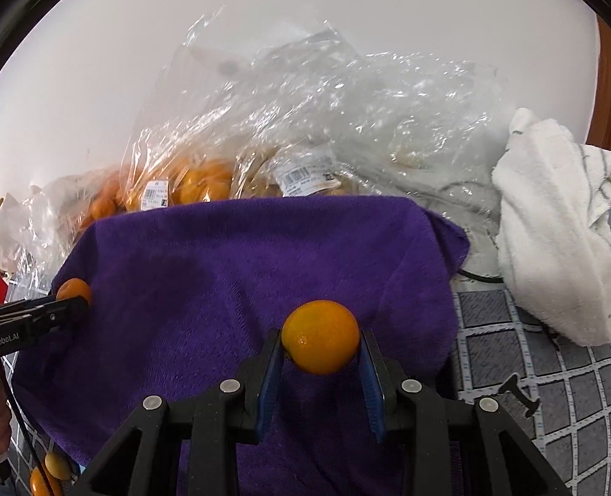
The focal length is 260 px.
| the spot at pixel x=426, y=319 distance from lens | 11.6 cm |
| the spot at pixel x=344, y=64 distance from viewpoint | 22.4 cm |
| camera depth of the spot at pixel x=196, y=63 | 23.0 cm |
| estimated depth of the spot at pixel x=452, y=208 | 21.6 cm |
| est. distance the spot at pixel x=452, y=208 to the spot at pixel x=313, y=89 | 18.2 cm |
